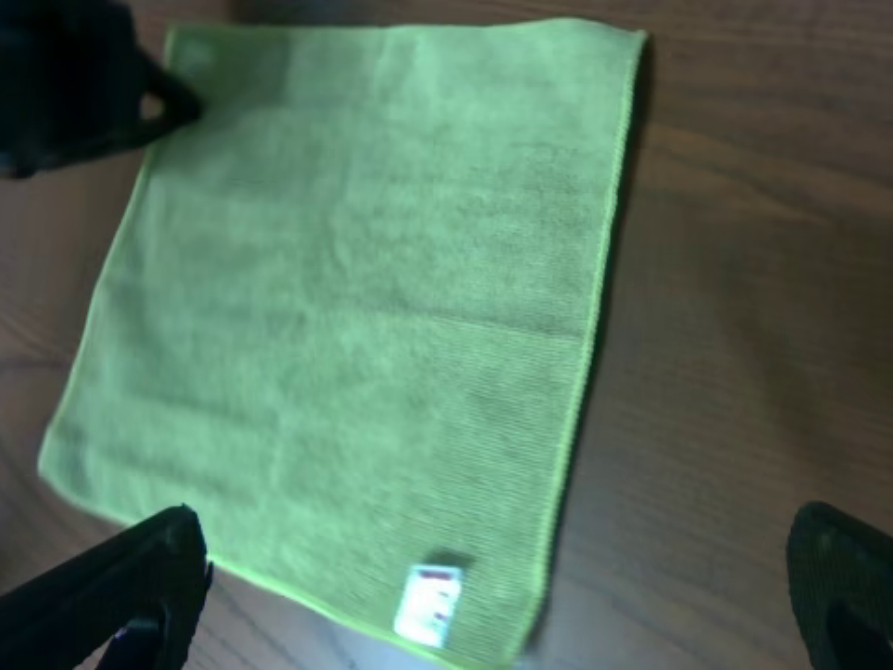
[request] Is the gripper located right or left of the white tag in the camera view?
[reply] Right
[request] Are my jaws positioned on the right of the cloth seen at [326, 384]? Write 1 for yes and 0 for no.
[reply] 1
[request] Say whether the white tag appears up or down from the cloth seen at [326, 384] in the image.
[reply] Down
